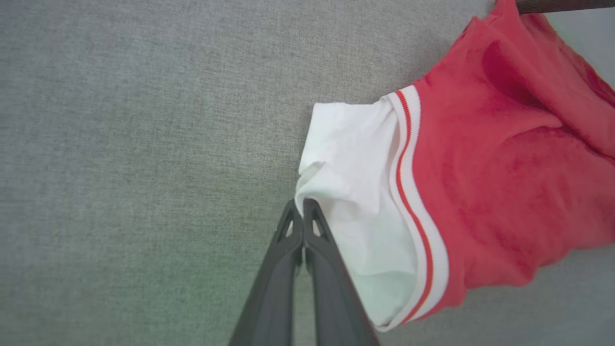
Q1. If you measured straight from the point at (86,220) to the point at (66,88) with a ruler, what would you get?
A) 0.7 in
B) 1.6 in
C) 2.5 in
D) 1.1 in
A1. C

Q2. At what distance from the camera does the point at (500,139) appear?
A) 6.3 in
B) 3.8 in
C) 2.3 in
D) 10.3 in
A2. A

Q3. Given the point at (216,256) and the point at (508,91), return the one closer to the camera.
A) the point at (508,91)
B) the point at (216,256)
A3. B

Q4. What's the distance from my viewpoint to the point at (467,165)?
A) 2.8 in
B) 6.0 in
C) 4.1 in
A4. B

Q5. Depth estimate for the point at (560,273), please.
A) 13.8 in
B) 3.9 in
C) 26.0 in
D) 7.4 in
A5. D

